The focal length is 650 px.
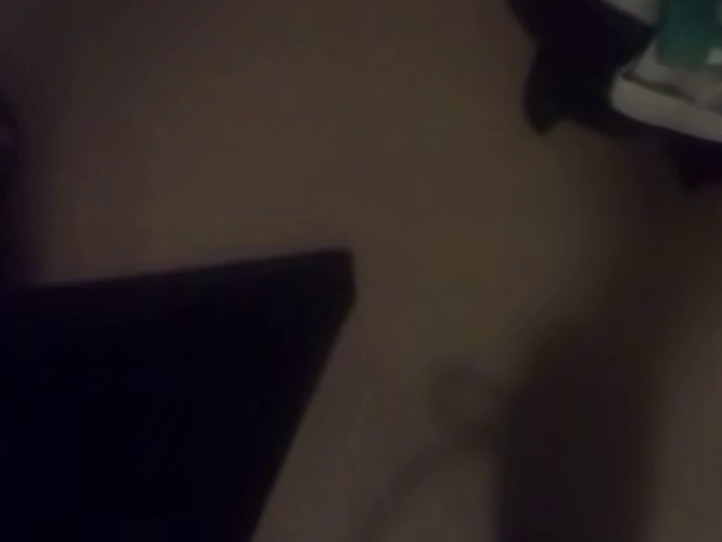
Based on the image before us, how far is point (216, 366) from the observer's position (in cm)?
7.8

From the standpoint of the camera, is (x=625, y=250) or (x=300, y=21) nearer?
(x=625, y=250)

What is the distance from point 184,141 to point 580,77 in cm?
26.1

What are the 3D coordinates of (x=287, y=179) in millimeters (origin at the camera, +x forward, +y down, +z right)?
(398, -55, -46)

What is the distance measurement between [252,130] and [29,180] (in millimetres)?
202

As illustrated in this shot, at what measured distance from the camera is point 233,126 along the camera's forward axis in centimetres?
41.3

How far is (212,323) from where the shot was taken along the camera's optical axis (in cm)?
7.6

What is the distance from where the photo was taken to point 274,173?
1.316ft

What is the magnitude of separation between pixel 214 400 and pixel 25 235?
0.446 m

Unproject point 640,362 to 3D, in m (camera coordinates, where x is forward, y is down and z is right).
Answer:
(0.333, 0.056, 0.149)

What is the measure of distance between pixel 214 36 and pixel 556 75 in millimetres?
240

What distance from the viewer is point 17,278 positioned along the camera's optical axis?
0.448 m

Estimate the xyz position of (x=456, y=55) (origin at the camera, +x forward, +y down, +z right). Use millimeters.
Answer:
(379, -133, 57)

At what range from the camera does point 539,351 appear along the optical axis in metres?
0.348

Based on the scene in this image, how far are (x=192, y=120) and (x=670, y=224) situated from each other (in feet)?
1.024

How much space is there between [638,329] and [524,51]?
0.182m

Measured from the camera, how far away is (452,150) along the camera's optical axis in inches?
14.69

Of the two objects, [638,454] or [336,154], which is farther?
[336,154]

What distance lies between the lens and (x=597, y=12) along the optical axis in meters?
0.281

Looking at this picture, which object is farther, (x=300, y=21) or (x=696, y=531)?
(x=300, y=21)

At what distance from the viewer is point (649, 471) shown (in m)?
0.325
